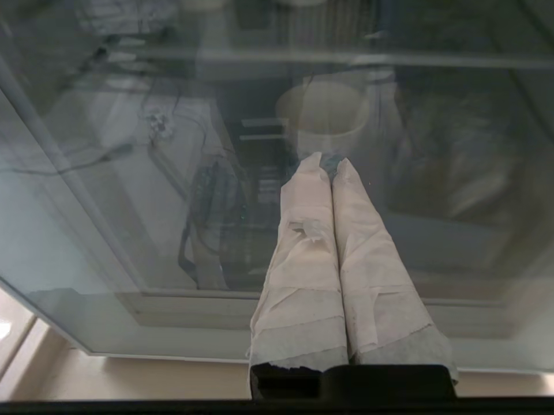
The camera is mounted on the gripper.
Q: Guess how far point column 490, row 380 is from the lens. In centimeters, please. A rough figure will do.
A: 29
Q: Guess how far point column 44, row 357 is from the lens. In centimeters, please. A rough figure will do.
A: 32
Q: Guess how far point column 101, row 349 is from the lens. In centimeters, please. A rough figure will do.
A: 31
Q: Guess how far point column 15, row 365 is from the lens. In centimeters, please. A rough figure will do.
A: 31
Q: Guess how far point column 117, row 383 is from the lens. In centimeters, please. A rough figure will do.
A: 32
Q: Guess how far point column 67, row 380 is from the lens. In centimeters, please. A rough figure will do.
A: 32
